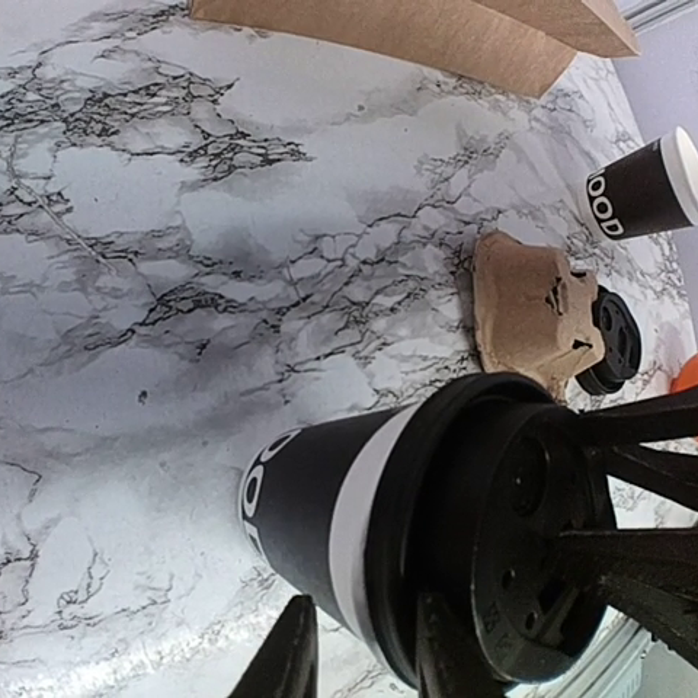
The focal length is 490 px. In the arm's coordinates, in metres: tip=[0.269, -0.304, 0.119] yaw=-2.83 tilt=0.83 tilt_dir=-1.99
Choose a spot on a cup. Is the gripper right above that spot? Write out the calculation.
Cup: at (655, 189)
Where the gripper would land: (361, 611)
Error right in the image ≈ 0.310 m
Error up in the image ≈ 0.219 m
Image right, in the arm's axes = (cos(yaw), sin(yaw)) = (cos(-2.83), sin(-2.83)) = (-0.952, -0.307)
Image up, in the arm's axes = (-sin(yaw), cos(yaw)) = (0.307, -0.952)
Move = error right × image right + error up × image up = 0.310 × (-0.952, -0.307) + 0.219 × (0.307, -0.952) = (-0.228, -0.304) m
New position = tip + move = (0.269, -0.304) + (-0.228, -0.304) = (0.041, -0.608) m
Distance to move = √((-0.228)² + (-0.304)²) = 0.380 m
Lined up (within 0.02 m)? 0.380 ≥ 0.02, so no
